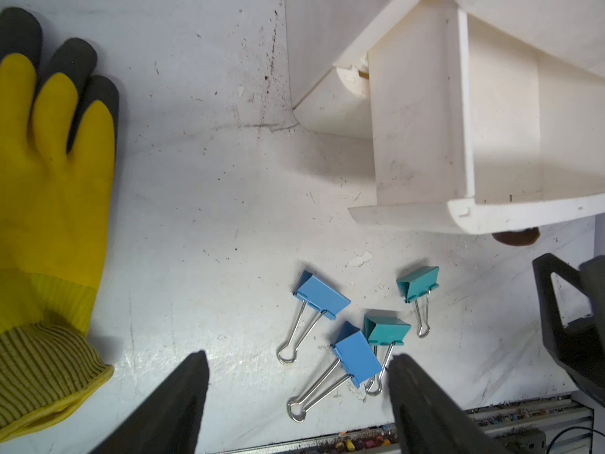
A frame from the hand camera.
[INFO] depth at the spot at pixel x=60, y=21: 173 mm.
[INFO] the spot at pixel x=28, y=52 camera depth: 150 mm.
[INFO] range to the spot at pixel x=412, y=16: 128 mm.
[INFO] depth reading for the spot at pixel x=167, y=254: 199 mm.
[INFO] distant one of the spot at pixel x=330, y=201, the spot at pixel x=574, y=50: The spot at pixel x=330, y=201.
[INFO] the spot at pixel x=254, y=139 z-depth: 229 mm.
